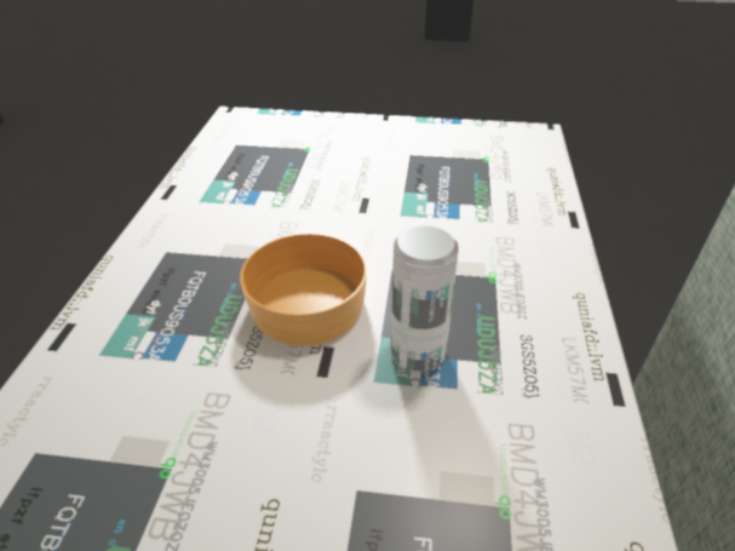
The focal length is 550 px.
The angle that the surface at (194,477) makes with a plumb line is 90°.
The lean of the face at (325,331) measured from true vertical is 7°.
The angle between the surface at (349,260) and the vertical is 4°.
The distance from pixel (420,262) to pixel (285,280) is 22.5 cm.
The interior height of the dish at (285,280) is 4.5 cm.
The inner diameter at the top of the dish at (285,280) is 12.1 cm.
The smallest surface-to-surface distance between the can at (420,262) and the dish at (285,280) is 4.1 cm.
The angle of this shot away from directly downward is 49°.
